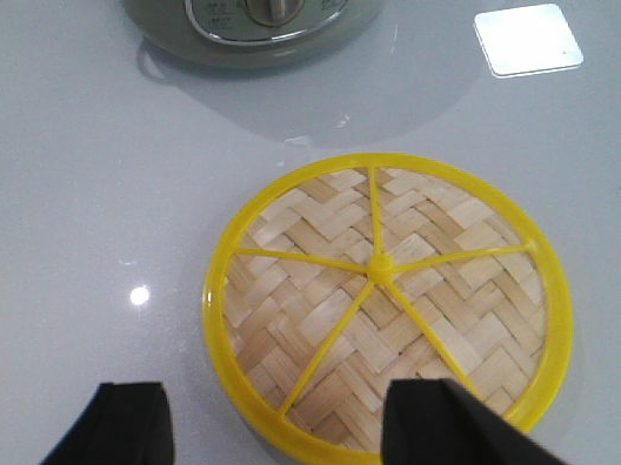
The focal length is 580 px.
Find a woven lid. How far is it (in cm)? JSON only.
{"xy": [374, 269], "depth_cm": 33.4}
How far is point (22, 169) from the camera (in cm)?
46.3
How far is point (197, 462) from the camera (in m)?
0.337
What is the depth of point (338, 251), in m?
0.352
